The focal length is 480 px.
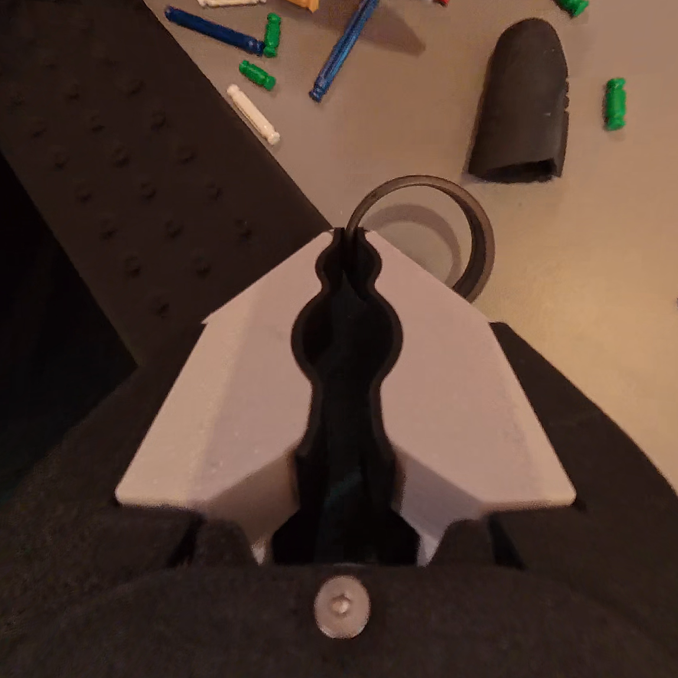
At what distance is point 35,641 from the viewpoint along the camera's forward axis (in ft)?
0.179

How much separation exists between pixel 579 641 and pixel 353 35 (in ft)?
0.676

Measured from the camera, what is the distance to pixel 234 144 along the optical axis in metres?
0.189

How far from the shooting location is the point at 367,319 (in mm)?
174

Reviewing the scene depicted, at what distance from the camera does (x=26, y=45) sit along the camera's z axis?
8.32 inches

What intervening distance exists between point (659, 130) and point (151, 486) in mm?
192

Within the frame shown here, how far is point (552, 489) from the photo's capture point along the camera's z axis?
6.8 centimetres

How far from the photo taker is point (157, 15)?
214 millimetres

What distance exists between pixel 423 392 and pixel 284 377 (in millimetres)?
24

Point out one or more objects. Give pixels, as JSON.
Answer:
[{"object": "black ring", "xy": [474, 232]}]

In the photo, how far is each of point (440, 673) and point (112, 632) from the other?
0.032 m

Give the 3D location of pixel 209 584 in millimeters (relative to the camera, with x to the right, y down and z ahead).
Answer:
(-14, 25, 55)

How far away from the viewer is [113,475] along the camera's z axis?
0.229 feet

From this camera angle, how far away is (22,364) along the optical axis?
26.7 centimetres

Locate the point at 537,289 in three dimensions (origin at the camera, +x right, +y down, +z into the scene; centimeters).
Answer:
(7.4, -2.0, 17.4)
